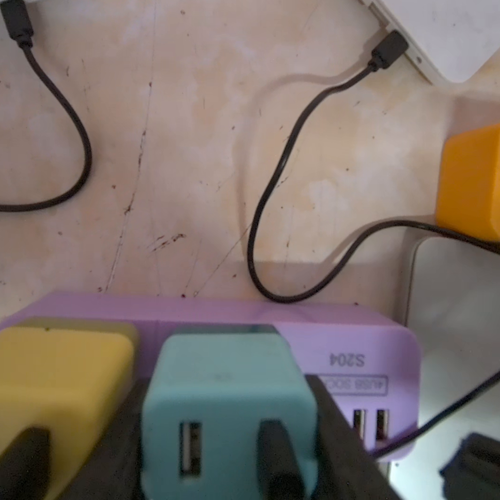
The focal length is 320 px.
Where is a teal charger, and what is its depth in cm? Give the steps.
Position in the image: (229, 381)
Edge pixels: (141, 416), (316, 416)
Apparent size = 316 - 141 = 175 px
Real size ≈ 4.1 cm
Depth = focal length · real size / apparent size = 320 · 4.1 / 175 = 7.5 cm
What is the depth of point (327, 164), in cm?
15.2
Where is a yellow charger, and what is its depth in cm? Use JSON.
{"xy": [47, 375], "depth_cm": 8.0}
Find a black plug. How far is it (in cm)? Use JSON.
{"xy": [12, 7], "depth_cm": 12.8}
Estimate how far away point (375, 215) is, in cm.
15.5
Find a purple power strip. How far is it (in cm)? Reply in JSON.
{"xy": [351, 346], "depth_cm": 12.0}
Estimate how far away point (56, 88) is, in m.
0.136
